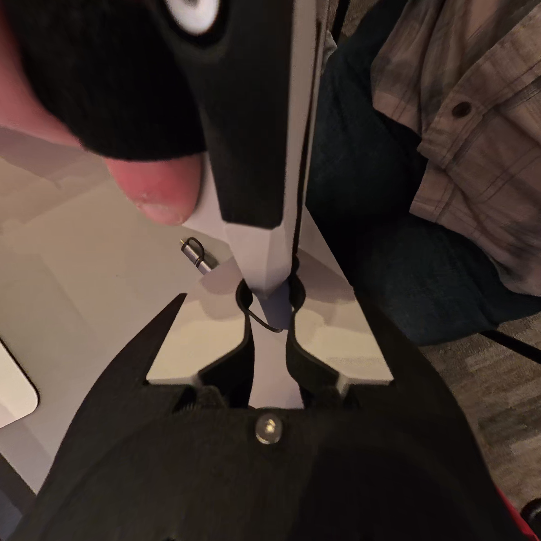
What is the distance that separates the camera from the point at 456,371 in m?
1.020

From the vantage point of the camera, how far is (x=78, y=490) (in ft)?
0.134

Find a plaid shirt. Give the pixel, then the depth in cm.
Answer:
(468, 117), 18.5 cm

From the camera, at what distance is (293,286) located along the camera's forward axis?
0.106 metres

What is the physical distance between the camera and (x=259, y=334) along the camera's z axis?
29.5 centimetres

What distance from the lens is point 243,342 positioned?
0.072 meters

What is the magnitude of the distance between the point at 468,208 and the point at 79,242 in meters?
0.455

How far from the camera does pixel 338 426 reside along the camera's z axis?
4.9 cm

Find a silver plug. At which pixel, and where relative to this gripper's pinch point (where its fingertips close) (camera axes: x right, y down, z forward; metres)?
[195, 255], offset (-0.093, -0.008, 0.138)

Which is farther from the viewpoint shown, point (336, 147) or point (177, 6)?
point (336, 147)

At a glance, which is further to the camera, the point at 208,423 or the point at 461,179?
the point at 461,179

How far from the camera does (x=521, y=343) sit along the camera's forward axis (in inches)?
20.30

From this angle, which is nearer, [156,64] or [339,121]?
[156,64]

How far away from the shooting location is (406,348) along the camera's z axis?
7.1 cm

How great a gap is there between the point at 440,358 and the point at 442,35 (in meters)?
1.180

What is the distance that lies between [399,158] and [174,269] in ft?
1.006

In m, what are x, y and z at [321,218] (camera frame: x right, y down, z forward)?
(0.075, -0.077, 0.335)

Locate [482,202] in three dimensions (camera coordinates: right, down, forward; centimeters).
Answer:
(20.8, -6.7, 22.3)

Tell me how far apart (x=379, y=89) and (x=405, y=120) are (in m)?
0.044
